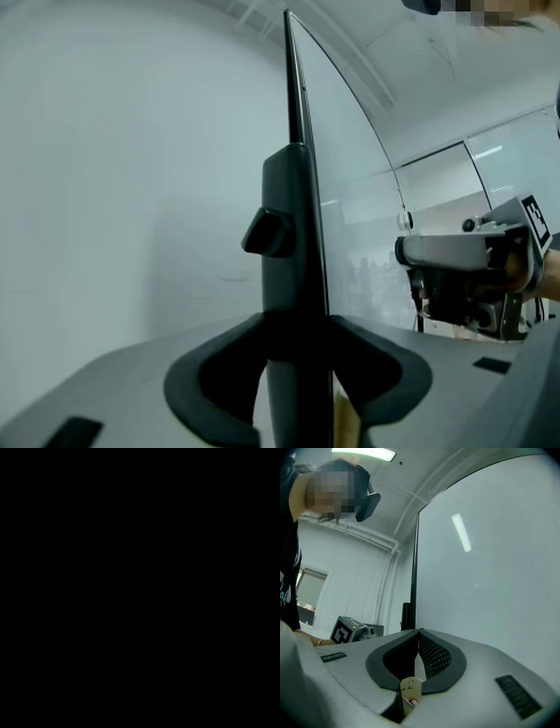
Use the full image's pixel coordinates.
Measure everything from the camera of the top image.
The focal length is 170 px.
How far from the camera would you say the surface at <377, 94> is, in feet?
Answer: ~5.6 ft.
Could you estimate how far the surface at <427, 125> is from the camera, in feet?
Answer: ~4.8 ft.
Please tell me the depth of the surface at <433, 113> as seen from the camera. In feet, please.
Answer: ~4.6 ft.
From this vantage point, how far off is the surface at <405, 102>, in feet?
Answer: ~5.4 ft.
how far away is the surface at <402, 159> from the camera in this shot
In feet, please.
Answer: ~5.8 ft.
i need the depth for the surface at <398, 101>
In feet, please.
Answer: ~5.6 ft.
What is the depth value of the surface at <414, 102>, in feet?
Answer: ~5.1 ft.
